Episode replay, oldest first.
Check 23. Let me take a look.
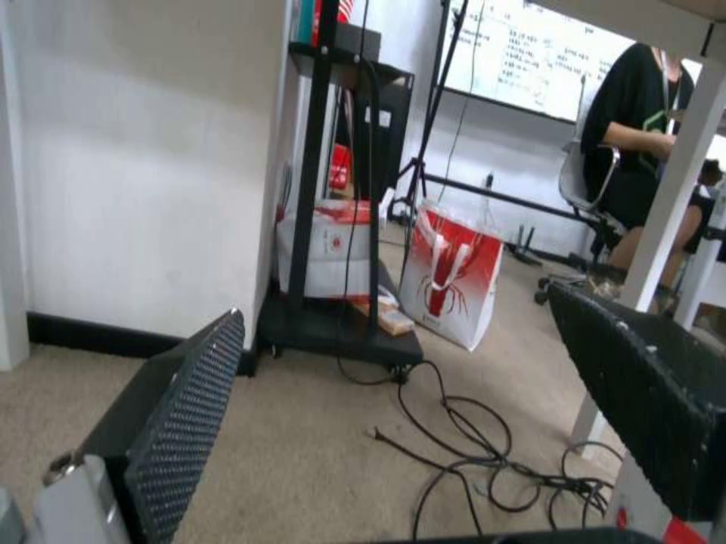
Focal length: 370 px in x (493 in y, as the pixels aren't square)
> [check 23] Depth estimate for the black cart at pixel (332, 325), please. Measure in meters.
Approximately 0.963 meters.
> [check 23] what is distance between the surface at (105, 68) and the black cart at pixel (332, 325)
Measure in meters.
My estimate is 0.623 meters.
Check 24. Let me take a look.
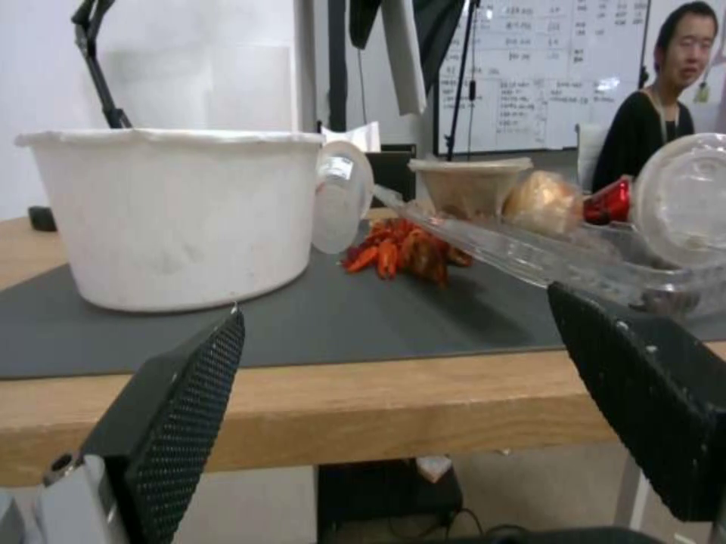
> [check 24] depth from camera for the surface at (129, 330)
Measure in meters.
I'd say 0.229 meters.
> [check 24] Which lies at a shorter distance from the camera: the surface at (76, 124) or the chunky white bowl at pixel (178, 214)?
The chunky white bowl at pixel (178, 214) is closer.
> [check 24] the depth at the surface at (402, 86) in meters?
1.349 meters from the camera.
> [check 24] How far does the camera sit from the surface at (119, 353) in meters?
Approximately 0.203 meters.
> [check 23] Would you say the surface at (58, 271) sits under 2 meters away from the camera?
yes
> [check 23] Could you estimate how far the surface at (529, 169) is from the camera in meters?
Maybe 2.976 meters.
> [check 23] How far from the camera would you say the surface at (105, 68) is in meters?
The surface at (105, 68) sits about 0.657 meters away.
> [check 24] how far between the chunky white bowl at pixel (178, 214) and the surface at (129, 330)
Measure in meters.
Roughly 0.063 meters.
